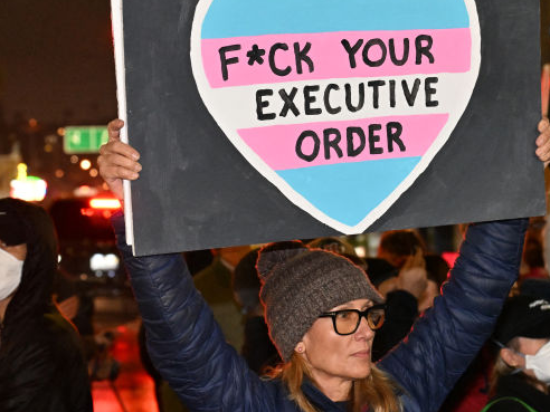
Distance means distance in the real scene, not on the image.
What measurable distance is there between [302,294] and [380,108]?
630 mm

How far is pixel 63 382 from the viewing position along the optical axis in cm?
485

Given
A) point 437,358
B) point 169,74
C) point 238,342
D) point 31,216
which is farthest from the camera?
point 238,342

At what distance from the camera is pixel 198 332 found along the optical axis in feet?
11.8

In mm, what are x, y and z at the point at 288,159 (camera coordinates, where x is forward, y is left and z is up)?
(3513, -38, 127)

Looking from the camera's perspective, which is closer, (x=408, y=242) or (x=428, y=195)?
(x=428, y=195)

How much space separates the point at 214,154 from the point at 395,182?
51 cm

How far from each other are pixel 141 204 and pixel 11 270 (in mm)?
1705

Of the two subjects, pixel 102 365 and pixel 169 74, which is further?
pixel 102 365

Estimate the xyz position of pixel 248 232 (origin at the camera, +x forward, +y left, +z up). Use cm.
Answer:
(348, 7, -7)

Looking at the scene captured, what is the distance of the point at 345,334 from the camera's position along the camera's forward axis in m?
3.77

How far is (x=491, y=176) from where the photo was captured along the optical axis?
3.66m

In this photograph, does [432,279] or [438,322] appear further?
[432,279]

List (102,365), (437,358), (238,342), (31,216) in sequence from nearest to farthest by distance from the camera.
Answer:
(437,358), (31,216), (238,342), (102,365)

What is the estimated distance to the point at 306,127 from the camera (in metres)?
3.53

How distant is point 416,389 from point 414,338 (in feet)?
0.60

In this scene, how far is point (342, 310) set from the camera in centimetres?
380

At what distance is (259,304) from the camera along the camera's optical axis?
20.8ft

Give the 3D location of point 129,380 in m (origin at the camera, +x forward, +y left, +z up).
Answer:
(16.36, 1.80, -2.16)

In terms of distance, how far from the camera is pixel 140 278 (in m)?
3.48

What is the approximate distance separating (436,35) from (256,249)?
2755 millimetres

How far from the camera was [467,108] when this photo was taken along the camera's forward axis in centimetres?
365

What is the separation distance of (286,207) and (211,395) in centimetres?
57
